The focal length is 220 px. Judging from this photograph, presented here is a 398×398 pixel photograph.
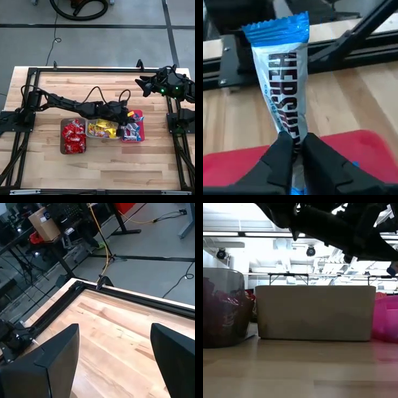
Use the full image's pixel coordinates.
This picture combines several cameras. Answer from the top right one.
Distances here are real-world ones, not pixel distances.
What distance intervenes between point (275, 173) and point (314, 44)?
0.391 meters

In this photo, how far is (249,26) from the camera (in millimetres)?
93

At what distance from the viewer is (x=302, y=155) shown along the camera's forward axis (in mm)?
94

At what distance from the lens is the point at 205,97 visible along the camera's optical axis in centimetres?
36.0

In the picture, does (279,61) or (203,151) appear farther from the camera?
(203,151)

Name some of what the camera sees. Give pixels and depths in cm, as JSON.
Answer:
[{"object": "pink bin", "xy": [364, 148], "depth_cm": 22.3}, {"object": "slim blue-and-white bar", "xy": [281, 71], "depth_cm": 9.2}]

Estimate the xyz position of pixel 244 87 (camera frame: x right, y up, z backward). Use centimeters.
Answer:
(-10.0, 1.8, -37.6)

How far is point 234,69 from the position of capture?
14.66 inches

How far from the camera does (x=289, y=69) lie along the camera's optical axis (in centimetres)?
9.2

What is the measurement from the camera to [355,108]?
33.0 cm

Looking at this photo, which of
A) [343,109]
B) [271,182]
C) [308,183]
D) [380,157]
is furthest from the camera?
[343,109]

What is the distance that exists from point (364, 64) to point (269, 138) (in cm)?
22.3

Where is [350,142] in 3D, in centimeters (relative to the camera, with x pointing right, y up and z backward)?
(4.9, -4.5, -22.0)

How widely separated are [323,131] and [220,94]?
0.189 metres

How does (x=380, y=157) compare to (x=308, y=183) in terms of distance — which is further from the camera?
(x=380, y=157)

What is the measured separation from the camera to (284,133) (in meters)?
0.099

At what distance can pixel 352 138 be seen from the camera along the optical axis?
0.219m

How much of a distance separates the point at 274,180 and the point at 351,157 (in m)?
0.183
